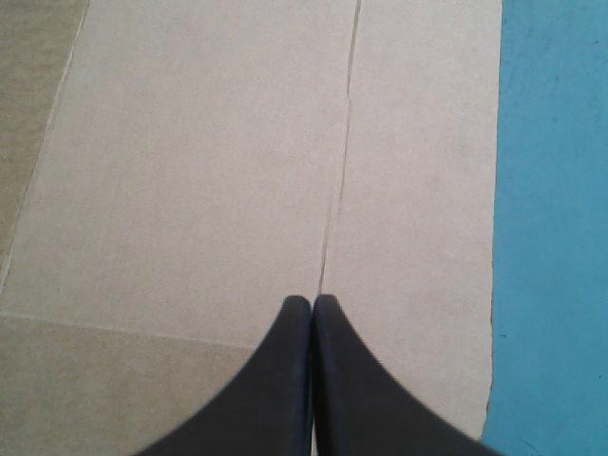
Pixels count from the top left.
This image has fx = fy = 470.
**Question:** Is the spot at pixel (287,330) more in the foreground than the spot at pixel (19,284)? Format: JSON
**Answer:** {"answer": true}

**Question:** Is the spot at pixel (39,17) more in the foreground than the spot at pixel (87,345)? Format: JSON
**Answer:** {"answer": false}

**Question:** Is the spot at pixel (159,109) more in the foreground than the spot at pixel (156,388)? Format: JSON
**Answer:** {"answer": false}

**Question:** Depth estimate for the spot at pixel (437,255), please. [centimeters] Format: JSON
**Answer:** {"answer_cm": 29.0}

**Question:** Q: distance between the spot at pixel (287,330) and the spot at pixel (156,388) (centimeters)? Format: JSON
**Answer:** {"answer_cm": 19.6}

